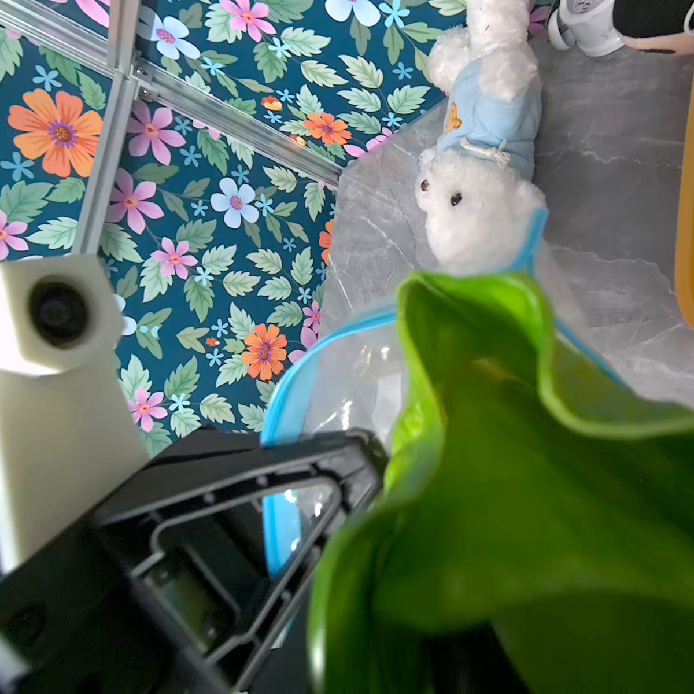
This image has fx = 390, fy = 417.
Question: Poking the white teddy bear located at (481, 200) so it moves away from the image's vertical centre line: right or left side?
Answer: left

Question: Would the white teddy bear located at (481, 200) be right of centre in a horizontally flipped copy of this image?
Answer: no

